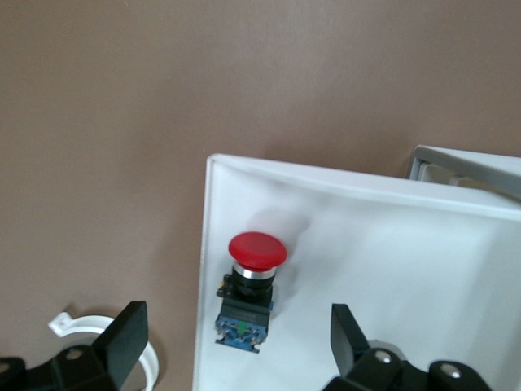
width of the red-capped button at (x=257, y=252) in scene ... 0.037 m
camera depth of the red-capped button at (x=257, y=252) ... 0.204 m
